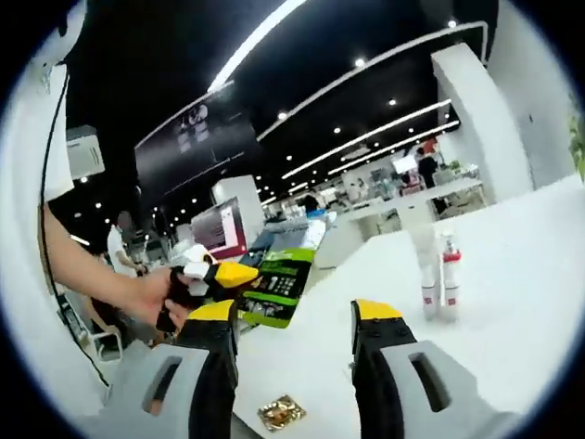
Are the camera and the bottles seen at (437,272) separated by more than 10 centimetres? yes
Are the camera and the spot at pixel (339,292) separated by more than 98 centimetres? no
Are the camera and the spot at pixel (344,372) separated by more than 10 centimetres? yes
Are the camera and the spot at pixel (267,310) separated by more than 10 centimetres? yes
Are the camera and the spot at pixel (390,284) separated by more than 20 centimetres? yes
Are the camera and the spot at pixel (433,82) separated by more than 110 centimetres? yes
